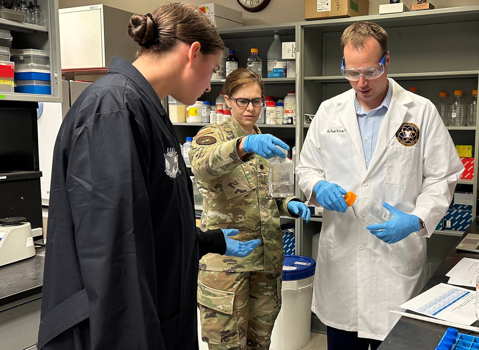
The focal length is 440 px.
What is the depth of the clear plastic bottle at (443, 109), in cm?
295.9
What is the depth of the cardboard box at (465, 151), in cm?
284.0
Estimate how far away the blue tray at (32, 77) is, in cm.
219.1
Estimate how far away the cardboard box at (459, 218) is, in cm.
283.2
